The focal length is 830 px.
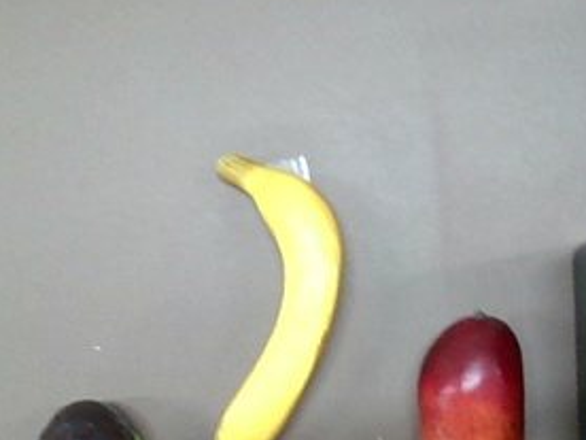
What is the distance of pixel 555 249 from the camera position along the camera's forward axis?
50.5 cm

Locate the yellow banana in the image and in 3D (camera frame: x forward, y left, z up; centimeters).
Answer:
(287, 302), at (49.0, 0.3, -5.0)

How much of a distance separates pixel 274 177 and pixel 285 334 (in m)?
0.095

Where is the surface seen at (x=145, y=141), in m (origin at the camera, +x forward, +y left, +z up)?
(0.537, 0.092, 0.048)

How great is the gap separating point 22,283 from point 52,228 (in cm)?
4.1

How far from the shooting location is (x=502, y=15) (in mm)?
516

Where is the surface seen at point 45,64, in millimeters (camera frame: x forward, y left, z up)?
(546, 155, 96)

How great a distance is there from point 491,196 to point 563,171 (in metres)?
0.047

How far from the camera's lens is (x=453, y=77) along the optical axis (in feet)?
1.698

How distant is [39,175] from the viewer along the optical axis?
543 mm

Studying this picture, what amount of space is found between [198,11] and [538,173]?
234 millimetres

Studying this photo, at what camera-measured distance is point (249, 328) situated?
0.523 metres

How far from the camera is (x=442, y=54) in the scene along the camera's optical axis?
20.44 inches

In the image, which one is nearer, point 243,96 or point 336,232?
point 336,232

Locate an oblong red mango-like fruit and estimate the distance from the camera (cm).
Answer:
(476, 415), 45.1 cm

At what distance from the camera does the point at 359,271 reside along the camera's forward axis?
0.518 metres

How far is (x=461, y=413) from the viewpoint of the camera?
453 millimetres

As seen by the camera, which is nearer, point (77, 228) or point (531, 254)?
point (531, 254)
